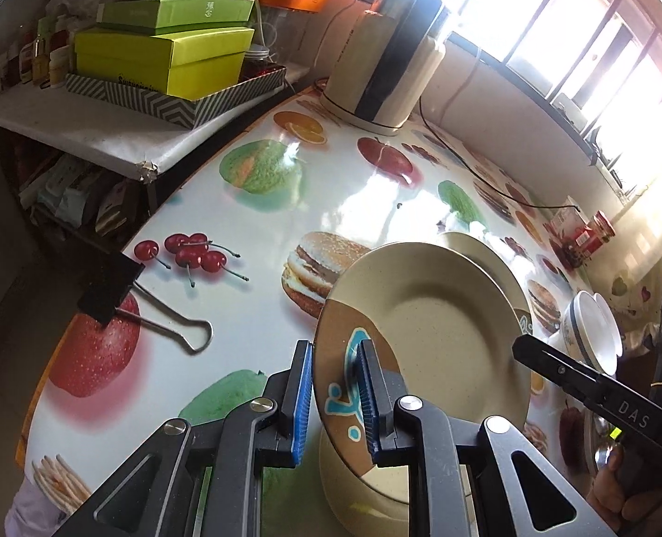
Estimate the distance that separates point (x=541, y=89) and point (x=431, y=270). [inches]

roughly 26.5 in

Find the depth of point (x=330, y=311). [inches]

roughly 4.9 in

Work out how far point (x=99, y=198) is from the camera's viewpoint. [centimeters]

roughly 41.9 cm

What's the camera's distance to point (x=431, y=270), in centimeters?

roughly 16.2 cm

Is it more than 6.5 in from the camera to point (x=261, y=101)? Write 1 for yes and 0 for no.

1

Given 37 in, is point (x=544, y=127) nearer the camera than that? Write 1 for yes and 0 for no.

1

